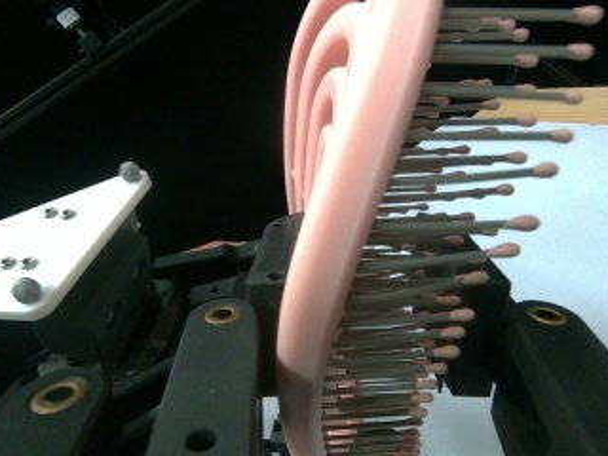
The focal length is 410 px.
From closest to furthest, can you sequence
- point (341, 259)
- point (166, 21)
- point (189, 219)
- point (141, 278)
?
point (341, 259)
point (141, 278)
point (166, 21)
point (189, 219)

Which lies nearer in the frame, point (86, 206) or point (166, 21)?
point (86, 206)

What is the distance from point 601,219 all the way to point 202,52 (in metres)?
0.959

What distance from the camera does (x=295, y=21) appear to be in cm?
106.8

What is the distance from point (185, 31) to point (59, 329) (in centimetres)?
100.6

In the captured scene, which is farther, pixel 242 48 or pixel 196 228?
pixel 196 228

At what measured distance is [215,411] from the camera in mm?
53

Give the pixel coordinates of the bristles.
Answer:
[449,247]

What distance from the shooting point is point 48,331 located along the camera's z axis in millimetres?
139

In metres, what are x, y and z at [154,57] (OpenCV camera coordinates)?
(-0.352, -0.403, 0.986)

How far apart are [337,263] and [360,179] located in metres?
0.013

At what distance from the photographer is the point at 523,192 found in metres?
0.366

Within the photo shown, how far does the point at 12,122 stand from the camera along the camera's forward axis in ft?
3.068

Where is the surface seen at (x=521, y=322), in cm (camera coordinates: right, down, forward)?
(3.8, 1.6, 7.0)

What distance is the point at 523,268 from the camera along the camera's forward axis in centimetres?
30.4

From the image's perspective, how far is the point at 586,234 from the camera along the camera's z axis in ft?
0.968

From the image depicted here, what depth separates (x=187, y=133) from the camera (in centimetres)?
107.6

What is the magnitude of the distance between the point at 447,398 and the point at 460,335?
0.705 ft
